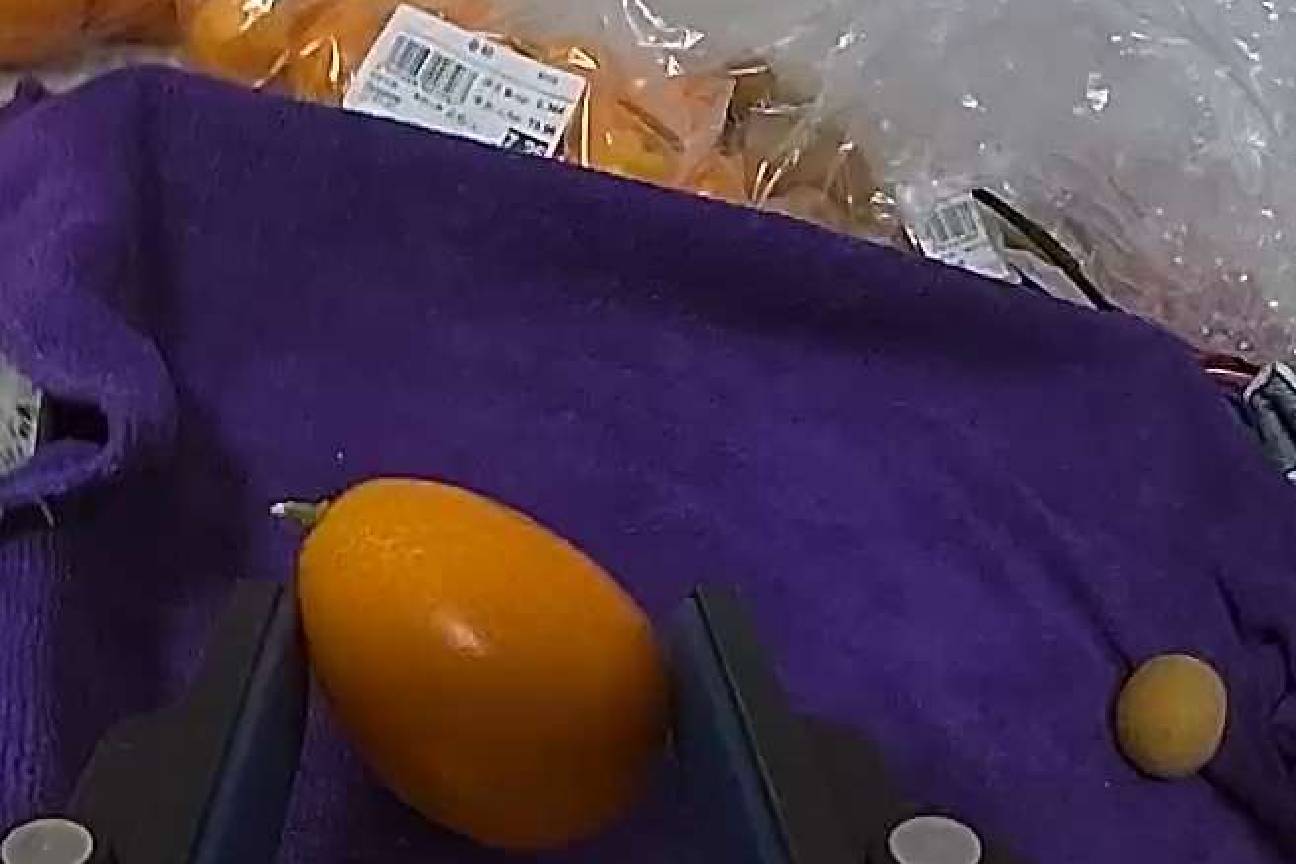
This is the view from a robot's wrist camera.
[request] If a point cloud filter discards everything beyond a cutoff distance, which of the oval orange fruit at [478, 653] or the small yellow-green fruit at [1178, 699] could survive while the other is cut?
[reply] the oval orange fruit
[request] If the oval orange fruit at [478, 653] were moved slightly rightward in the frame, would it get farther from the small yellow-green fruit at [1178, 699] in the image?
[reply] no
[request] If this were one lens of a stereo pair, which would show the smaller disparity between left and right images: the small yellow-green fruit at [1178, 699] or the oval orange fruit at [478, 653]?
[reply] the small yellow-green fruit
[request] To help someone find the oval orange fruit at [478, 653], should I tell them to look left of the small yellow-green fruit at [1178, 699] in the image?
[reply] yes
[request] If the left half of the photo were blacked out, could you still see the part of the purple towel at [971, 494]?
[reply] yes
[request] Which half of the picture would contain the part of the purple towel at [971, 494], left or right, after a flip that keeps the left and right edges where they are?
[reply] right
